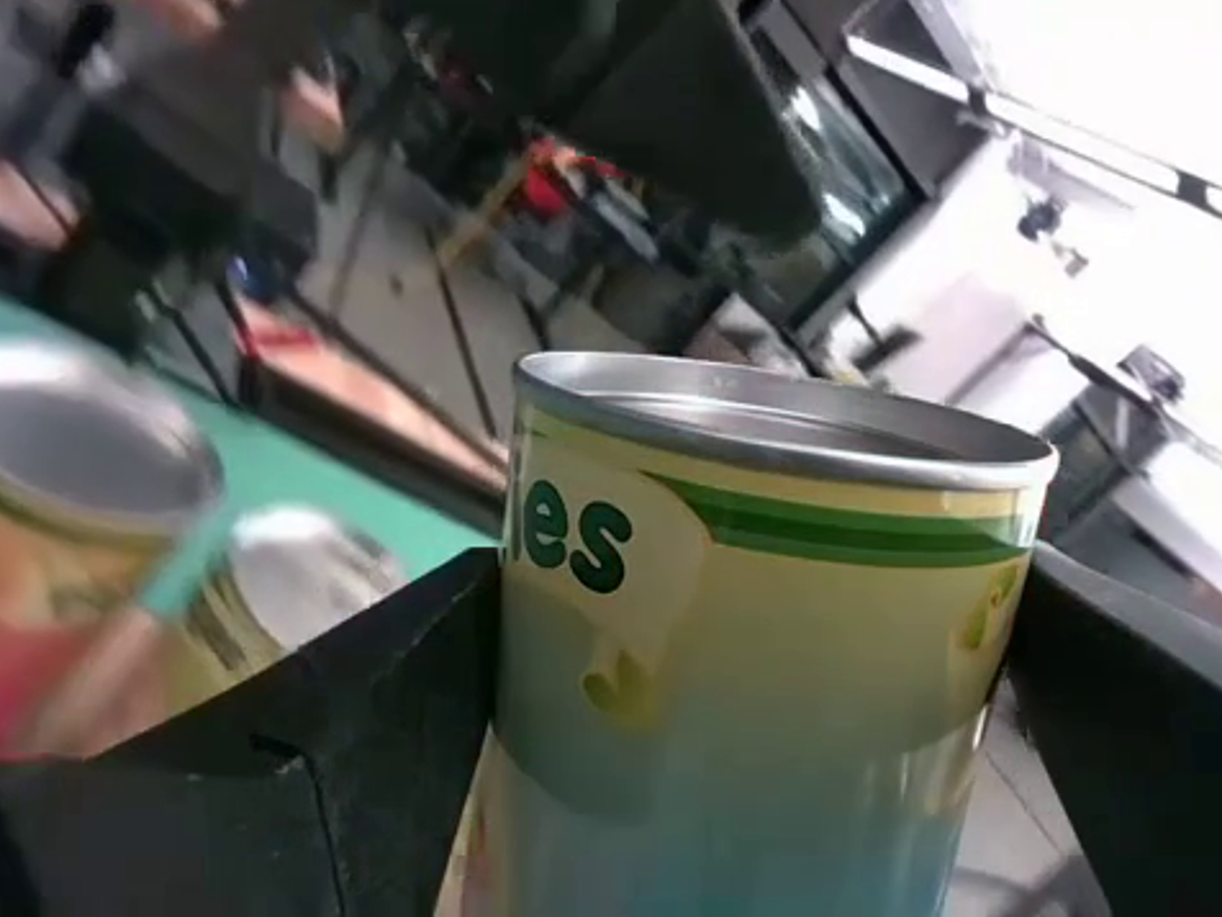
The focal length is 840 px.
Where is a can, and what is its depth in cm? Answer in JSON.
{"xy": [768, 527], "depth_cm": 7.7}
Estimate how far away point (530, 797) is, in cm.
9.2
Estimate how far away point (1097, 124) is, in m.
3.67
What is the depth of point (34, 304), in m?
0.45
